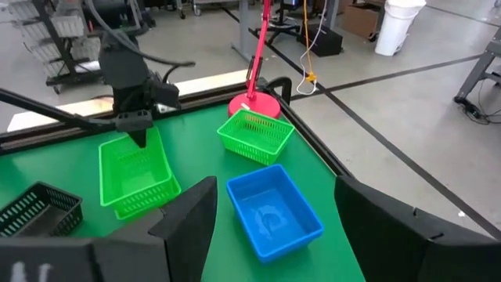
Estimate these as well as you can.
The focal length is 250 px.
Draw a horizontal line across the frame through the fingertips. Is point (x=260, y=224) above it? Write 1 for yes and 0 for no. 0.
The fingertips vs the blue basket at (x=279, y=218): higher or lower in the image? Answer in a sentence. In the image, the fingertips appear higher than the blue basket at (x=279, y=218).
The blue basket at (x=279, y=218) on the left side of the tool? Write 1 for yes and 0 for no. 0
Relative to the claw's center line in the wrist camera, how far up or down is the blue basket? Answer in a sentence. It's 24.1 centimetres down.
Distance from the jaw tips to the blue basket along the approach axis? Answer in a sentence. The blue basket is 29.4 centimetres ahead.
